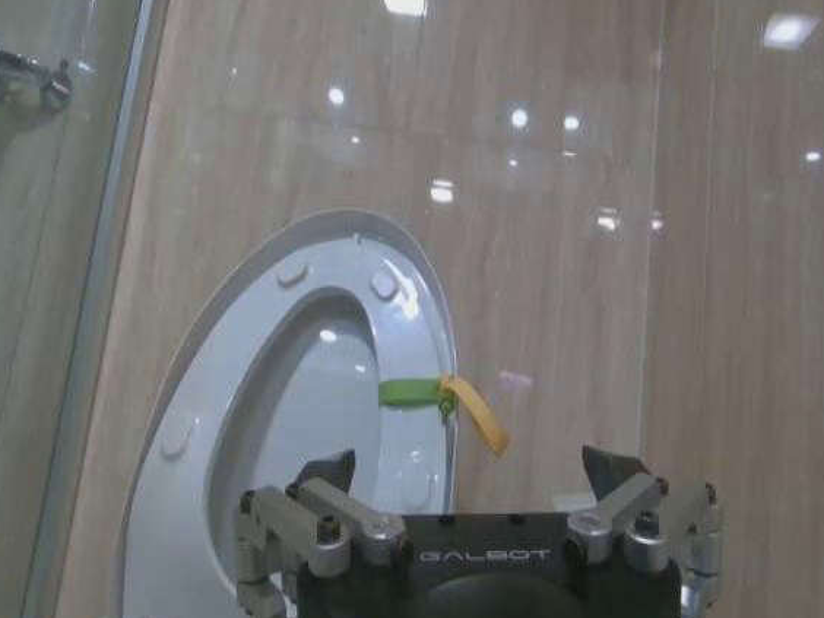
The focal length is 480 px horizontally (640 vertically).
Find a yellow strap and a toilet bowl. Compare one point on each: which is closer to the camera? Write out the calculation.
Yellow strap: at (446, 380), depth ~ 53.9 cm
Toilet bowl: at (333, 311), depth ~ 62.9 cm
Comparison: 53.9 < 62.9
Closer: yellow strap
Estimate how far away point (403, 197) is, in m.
0.98
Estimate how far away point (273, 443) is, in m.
0.60
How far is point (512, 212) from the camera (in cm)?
95.4
